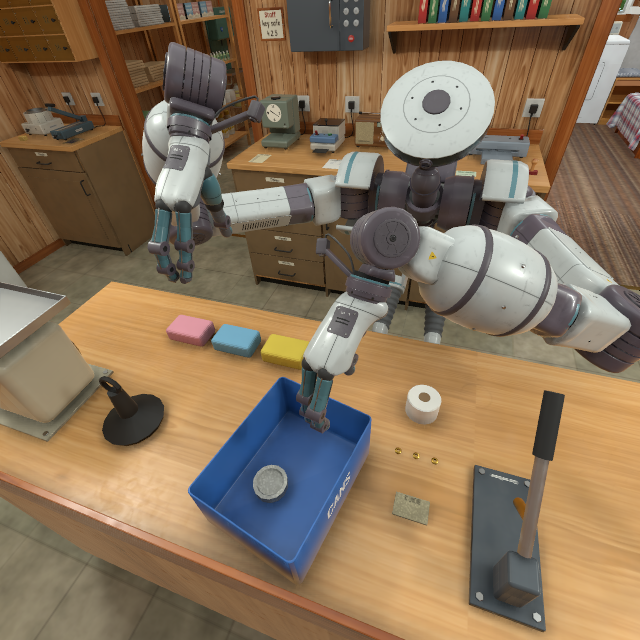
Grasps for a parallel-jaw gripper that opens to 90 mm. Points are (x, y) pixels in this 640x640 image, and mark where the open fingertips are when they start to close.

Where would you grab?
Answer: [[102, 394], [123, 381]]

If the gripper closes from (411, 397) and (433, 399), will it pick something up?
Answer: No

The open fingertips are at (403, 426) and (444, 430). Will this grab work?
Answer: No

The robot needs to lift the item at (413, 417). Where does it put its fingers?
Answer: [[401, 400], [443, 412]]

